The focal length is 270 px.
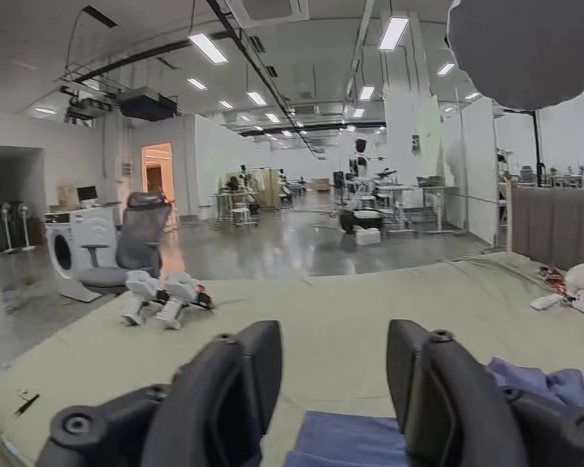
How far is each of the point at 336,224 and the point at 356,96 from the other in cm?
429.1

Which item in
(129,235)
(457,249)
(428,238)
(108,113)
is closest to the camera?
(129,235)

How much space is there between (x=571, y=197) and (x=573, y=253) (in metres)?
0.230

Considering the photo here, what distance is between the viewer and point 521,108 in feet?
3.268

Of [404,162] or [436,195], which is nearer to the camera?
[436,195]

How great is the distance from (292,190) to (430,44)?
566.5cm

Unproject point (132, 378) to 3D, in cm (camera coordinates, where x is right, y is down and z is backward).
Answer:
(-43.3, 38.7, -59.6)

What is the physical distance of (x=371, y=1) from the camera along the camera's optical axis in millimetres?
3596

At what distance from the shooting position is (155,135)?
6.907 metres

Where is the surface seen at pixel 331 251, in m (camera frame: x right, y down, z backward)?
(0.522, 0.240, -3.643)

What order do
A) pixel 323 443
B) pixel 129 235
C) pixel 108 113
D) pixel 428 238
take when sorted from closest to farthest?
pixel 323 443 < pixel 129 235 < pixel 428 238 < pixel 108 113

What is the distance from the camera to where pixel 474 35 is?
33.77 inches

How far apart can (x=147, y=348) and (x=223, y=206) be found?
246.82 inches

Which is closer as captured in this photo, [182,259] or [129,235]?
[129,235]

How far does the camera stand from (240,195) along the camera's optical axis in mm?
6622

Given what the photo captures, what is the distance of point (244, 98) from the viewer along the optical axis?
7643 millimetres

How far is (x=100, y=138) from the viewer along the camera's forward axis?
20.598ft

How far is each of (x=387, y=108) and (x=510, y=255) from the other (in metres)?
5.614

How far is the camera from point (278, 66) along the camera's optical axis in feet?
24.549

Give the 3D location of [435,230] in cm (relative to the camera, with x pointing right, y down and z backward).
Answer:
(223.8, -1.4, -390.7)

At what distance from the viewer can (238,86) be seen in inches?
291.01

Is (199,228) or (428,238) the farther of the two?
(199,228)

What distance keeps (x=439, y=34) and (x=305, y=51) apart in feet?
12.432
